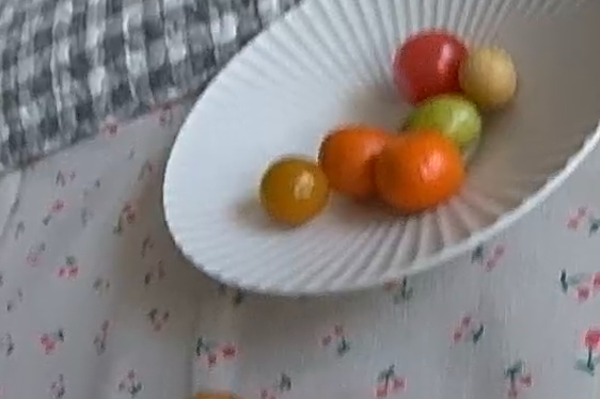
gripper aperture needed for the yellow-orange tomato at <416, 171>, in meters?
around 0.035 m
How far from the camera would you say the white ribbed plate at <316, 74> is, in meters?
around 0.401 m
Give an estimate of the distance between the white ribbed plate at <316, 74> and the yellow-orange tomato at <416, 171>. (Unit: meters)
around 0.125 m
